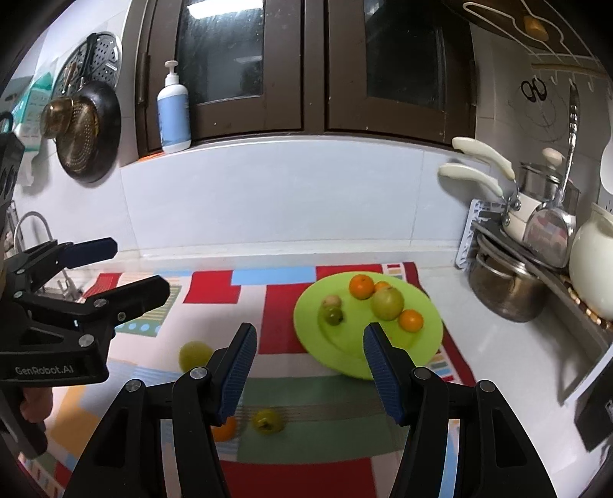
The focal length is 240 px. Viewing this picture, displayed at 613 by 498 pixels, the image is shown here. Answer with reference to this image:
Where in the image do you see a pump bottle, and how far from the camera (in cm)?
(174, 111), 30.2 cm

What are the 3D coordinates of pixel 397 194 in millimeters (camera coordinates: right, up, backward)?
(163, 128, -404)

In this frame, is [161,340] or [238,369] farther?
[161,340]

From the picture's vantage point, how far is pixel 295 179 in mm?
382

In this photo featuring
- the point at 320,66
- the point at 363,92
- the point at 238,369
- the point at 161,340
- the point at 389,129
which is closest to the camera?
the point at 238,369

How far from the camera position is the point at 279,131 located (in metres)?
0.398

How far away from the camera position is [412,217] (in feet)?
1.410

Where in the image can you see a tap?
[32,213]

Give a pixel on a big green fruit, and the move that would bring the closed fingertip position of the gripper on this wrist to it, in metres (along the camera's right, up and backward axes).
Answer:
(195, 354), offset (-0.134, -0.070, -0.107)

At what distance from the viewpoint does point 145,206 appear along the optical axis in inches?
14.86

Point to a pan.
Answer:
[88, 138]

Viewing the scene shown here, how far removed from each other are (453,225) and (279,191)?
1.218ft

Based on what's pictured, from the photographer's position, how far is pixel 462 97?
0.349 meters

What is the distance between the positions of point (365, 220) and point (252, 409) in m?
0.361

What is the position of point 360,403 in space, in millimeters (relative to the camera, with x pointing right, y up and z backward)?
(57, -158, -227)

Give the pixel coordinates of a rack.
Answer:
(547, 279)

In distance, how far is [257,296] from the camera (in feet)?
1.286

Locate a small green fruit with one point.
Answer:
(268, 420)

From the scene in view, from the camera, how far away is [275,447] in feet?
0.597

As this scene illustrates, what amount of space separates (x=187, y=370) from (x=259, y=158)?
33.2cm

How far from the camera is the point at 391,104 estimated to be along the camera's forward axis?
0.370 metres

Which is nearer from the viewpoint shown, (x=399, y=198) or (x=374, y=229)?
(x=399, y=198)

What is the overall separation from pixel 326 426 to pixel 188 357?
173 millimetres
